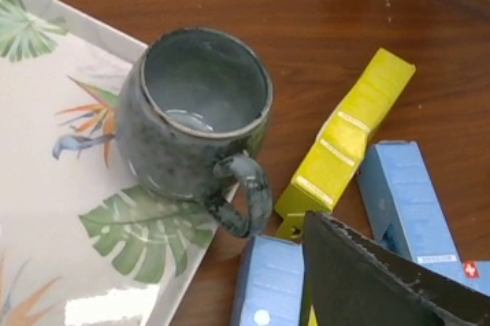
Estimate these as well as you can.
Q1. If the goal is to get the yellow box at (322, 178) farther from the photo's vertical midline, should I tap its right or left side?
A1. left

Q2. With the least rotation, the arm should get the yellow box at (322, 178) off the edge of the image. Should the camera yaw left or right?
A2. left

